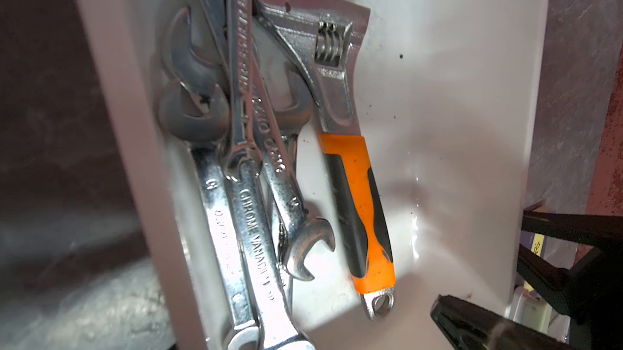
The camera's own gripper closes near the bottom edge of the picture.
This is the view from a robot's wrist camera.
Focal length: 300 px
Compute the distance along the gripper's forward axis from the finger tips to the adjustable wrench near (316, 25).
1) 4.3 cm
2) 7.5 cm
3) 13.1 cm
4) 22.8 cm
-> 2
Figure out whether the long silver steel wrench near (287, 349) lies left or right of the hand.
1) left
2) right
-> 1
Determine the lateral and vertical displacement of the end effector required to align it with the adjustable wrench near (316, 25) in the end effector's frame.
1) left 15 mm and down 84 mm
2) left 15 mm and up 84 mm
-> 2
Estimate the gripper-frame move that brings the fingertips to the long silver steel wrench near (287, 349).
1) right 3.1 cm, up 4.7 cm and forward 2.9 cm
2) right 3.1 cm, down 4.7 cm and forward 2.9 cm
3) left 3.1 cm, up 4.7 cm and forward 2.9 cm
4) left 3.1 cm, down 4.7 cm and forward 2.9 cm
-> 4
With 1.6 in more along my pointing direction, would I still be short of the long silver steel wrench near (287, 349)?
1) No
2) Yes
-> 1
